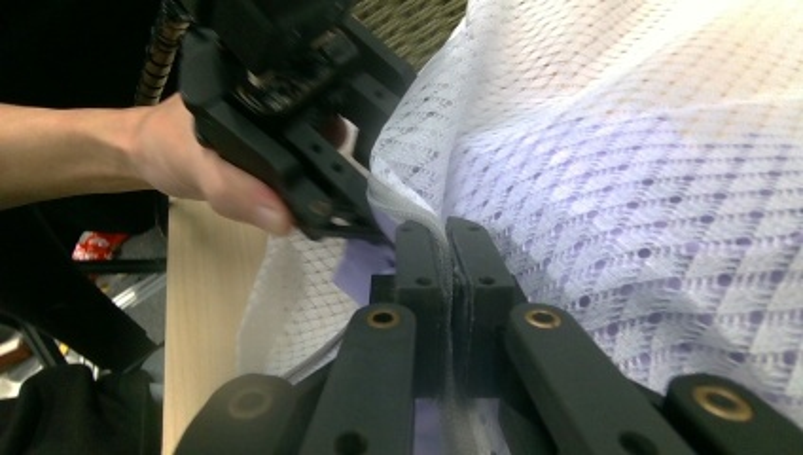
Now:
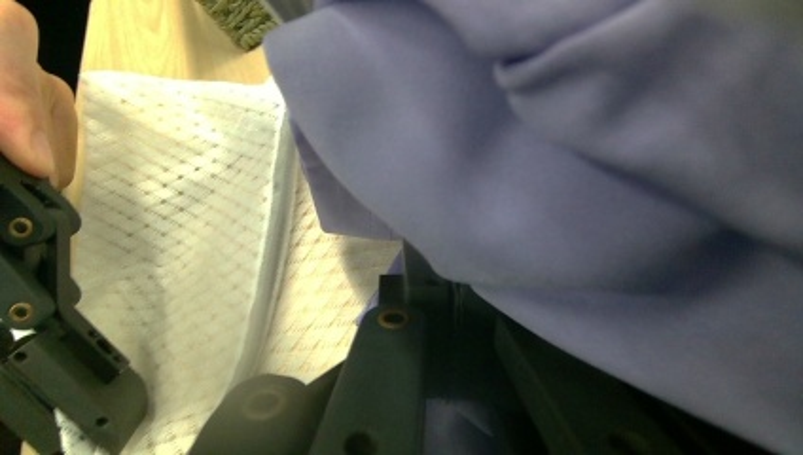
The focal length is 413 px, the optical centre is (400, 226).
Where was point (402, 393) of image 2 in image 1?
on the gripper
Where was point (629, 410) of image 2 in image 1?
on the gripper
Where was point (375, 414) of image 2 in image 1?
on the gripper
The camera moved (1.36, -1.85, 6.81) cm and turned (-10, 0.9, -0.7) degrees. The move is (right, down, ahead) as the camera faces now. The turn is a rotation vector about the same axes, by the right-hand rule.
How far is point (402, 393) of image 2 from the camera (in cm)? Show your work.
In image 1: it moves with the camera, so can't triangulate
Estimated depth ≈ 5.5 cm
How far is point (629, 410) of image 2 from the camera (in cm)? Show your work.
In image 1: it moves with the camera, so can't triangulate
Estimated depth ≈ 5.3 cm
